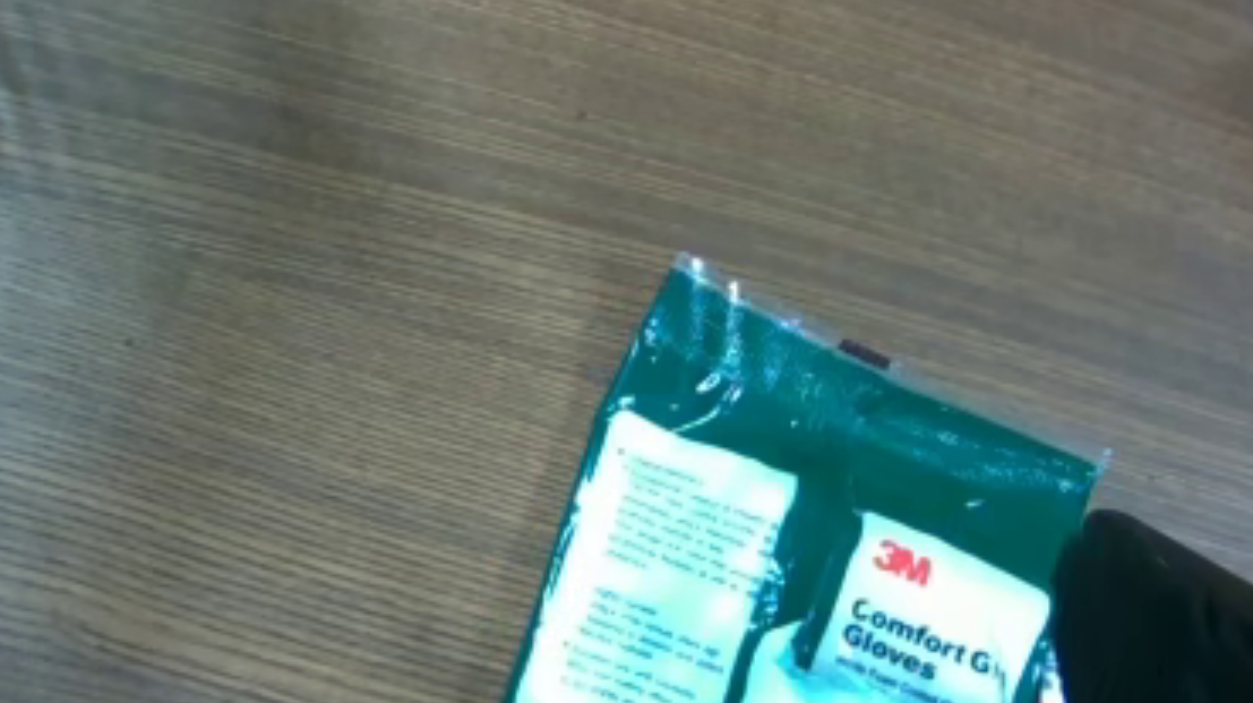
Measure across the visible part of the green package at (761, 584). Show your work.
Real size ~ 13.3 cm
Opposite edges: (566, 521), (1037, 674)
Size in the image = sqrt((1037 - 566)**2 + (674 - 521)**2) = 495 px
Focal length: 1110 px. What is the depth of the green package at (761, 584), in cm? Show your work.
Distance from the camera = focal length * real size / size in the image = 1110 * 13.3 / 495 = 29.8 cm
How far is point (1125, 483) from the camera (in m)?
0.325
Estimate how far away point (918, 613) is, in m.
0.288
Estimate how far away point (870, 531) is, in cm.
29.1
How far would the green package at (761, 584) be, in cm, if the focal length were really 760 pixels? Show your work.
Distance from the camera = focal length * real size / size in the image = 760 * 13.3 / 495 = 20.4 cm
